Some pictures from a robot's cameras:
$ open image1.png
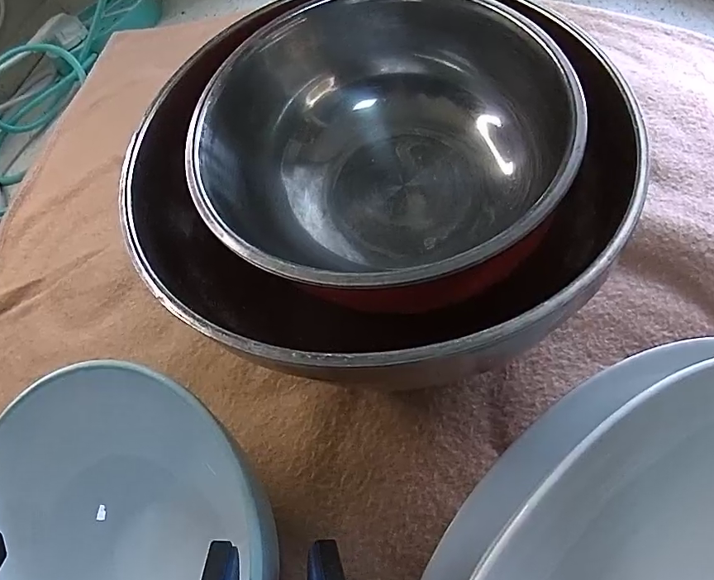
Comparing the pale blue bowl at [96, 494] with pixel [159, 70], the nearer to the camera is the pale blue bowl at [96, 494].
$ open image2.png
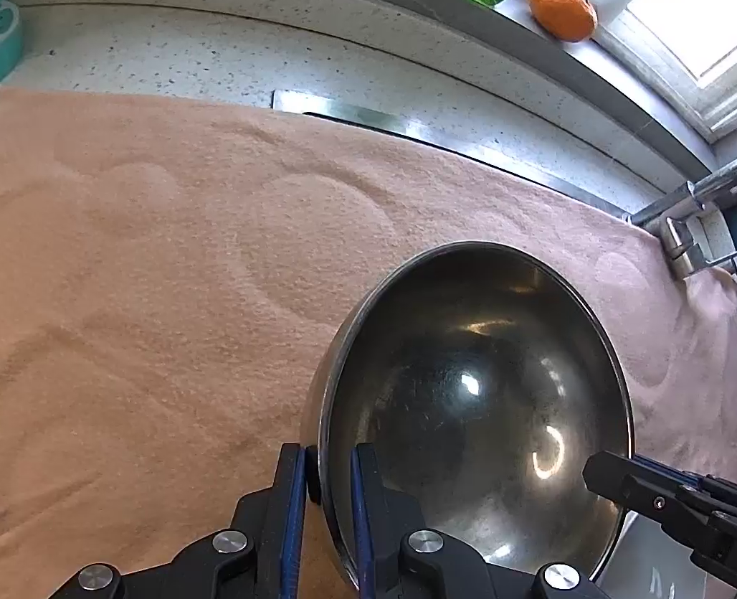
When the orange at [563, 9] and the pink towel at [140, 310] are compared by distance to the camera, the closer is the pink towel.
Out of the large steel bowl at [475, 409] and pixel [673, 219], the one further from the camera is pixel [673, 219].
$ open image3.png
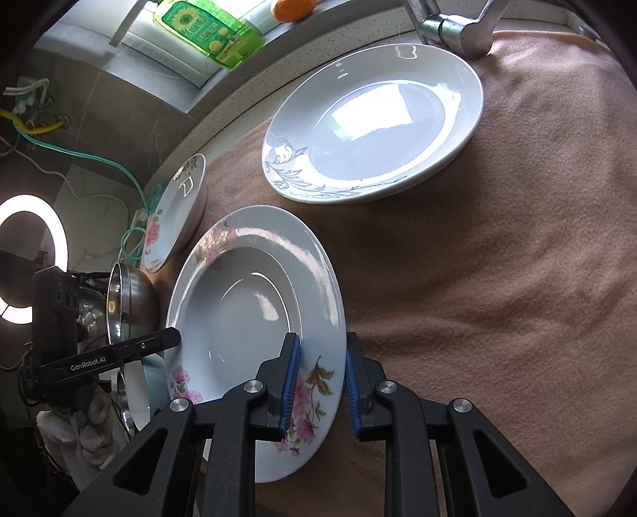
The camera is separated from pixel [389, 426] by 6.4 cm.
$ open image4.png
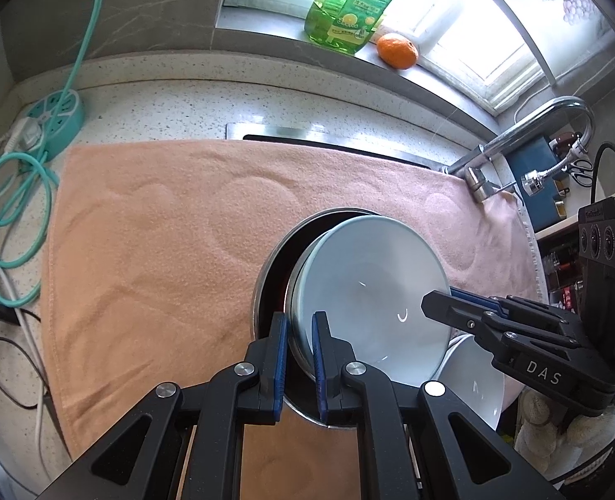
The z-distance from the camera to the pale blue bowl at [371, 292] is 15.6 cm.
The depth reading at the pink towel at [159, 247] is 18.0 cm.
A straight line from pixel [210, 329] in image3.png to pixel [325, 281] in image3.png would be 13.8 cm long.
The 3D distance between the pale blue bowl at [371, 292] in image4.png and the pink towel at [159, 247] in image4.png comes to 16.3 cm.
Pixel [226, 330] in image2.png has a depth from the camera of 18.0 cm.
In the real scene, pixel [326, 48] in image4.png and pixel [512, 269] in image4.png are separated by 51.3 cm, point to point.
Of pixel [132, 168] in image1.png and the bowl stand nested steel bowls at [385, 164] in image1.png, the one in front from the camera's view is pixel [132, 168] in image1.png.
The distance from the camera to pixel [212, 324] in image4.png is 17.8 cm.
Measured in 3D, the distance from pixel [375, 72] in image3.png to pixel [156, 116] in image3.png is 46.5 cm.
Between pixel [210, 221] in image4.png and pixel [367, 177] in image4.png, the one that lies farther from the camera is pixel [367, 177] in image4.png.
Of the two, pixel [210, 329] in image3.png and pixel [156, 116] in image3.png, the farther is pixel [156, 116] in image3.png.
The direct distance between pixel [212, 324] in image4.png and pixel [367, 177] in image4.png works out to 23.3 cm.
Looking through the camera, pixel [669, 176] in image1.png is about 18.3 cm away.
